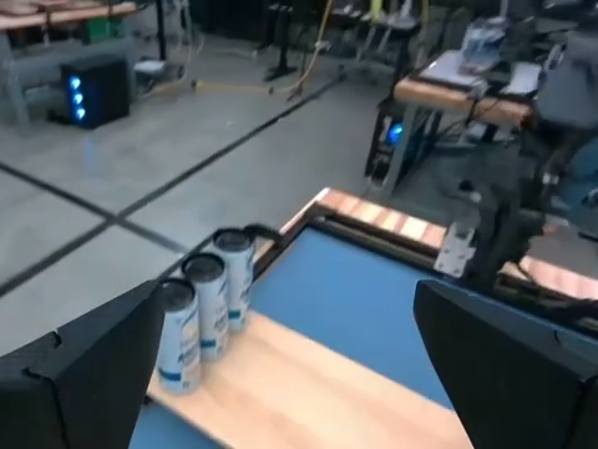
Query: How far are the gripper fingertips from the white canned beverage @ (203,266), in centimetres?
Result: 39.8
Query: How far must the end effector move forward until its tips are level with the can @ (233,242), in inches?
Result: 16.2
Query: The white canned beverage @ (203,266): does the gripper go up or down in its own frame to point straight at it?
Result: down
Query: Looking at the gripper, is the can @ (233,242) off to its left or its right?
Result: left
